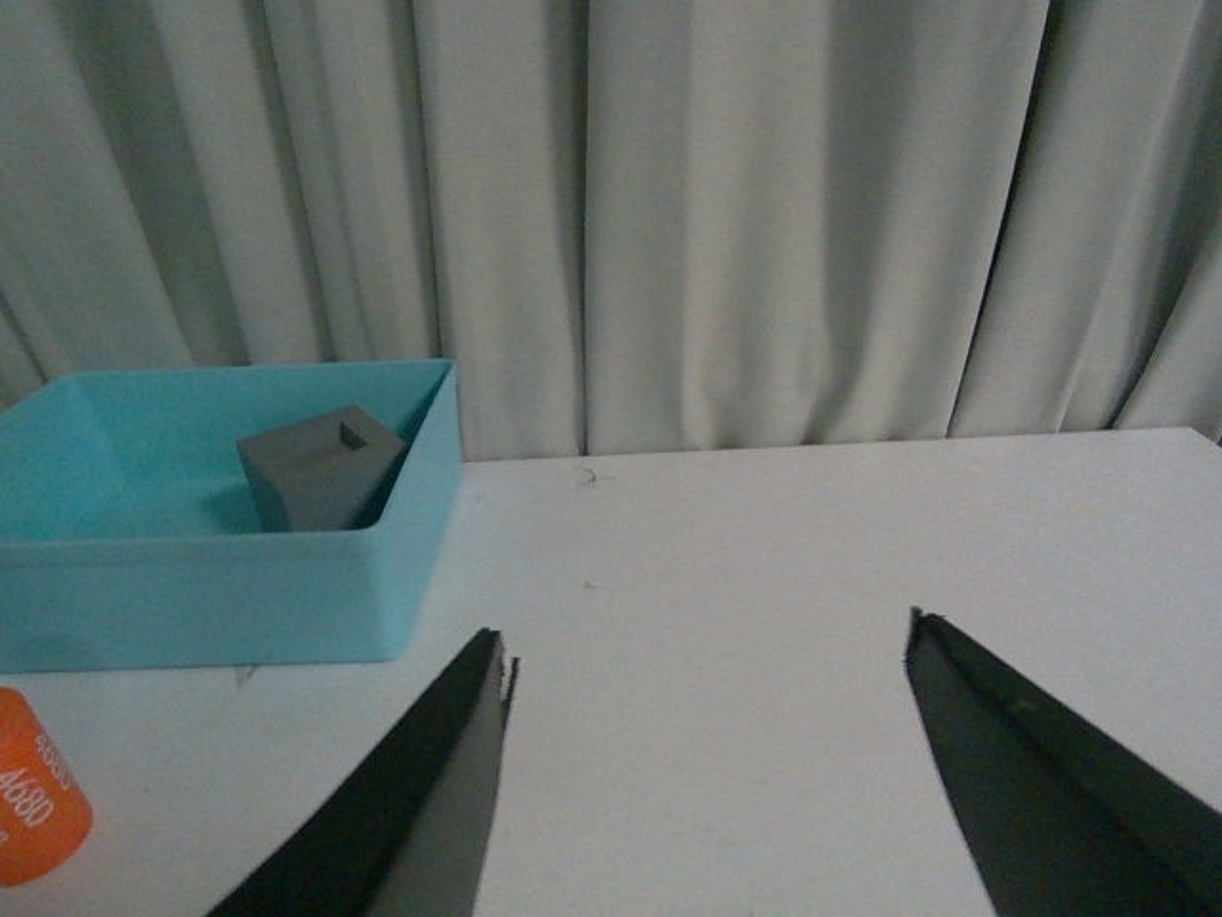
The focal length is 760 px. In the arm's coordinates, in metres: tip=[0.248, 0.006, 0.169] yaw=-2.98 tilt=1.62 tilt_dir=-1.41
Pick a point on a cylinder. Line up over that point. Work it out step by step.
Cylinder: at (33, 803)
Going straight down, the gripper lands: below the picture
Gap right in the picture: about -0.272 m
Gap up in the picture: about 0.149 m
Picture right, in the arm's axes = (cos(yaw), sin(yaw)) = (cos(-2.98), sin(-2.98)) = (-0.987, -0.161)
Picture up, in the arm's axes = (-sin(yaw), cos(yaw)) = (0.161, -0.987)
Move = gap right * picture right + gap up * picture up = -0.272 * (-0.987, -0.161) + 0.149 * (0.161, -0.987) = (0.292, -0.103) m
New position = tip + move = (0.248, 0.006) + (0.292, -0.103) = (0.540, -0.097) m
Length of the move = sqrt(0.292^2 + (-0.103)^2) = 0.310 m
Lined up already (within 0.02 m)? 0.310 >= 0.02, so no
